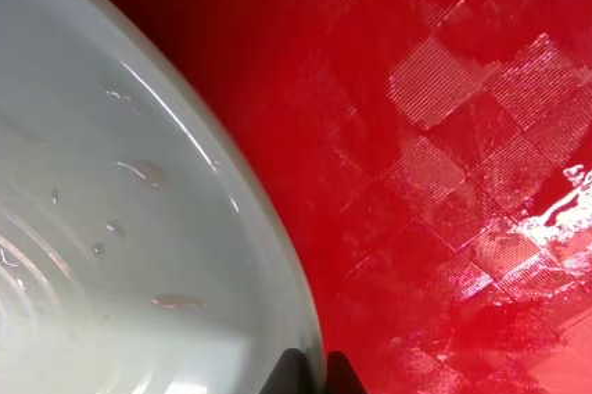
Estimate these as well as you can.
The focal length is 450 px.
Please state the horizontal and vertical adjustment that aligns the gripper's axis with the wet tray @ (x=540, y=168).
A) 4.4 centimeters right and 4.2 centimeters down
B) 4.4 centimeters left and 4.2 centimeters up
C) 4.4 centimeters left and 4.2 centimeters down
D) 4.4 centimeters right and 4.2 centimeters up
D)
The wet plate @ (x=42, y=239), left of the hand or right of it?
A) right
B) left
B)
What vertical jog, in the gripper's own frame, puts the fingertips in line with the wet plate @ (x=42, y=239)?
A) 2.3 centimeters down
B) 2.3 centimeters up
B)
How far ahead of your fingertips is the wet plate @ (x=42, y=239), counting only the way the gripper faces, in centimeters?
1.6 centimeters
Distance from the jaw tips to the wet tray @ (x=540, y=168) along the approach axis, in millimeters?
10 millimeters
